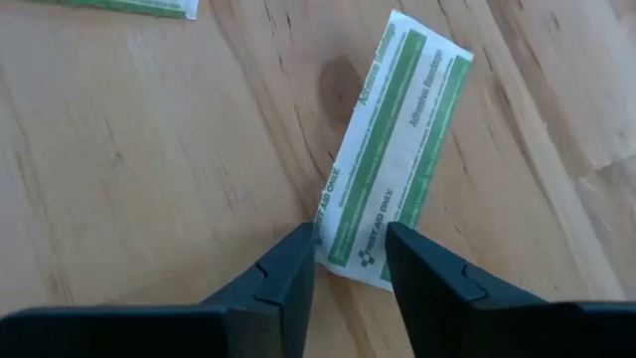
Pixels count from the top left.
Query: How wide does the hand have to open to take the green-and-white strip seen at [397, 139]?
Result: Close to 3.1 centimetres.
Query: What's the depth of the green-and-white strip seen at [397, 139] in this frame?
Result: About 10.2 centimetres from the camera.
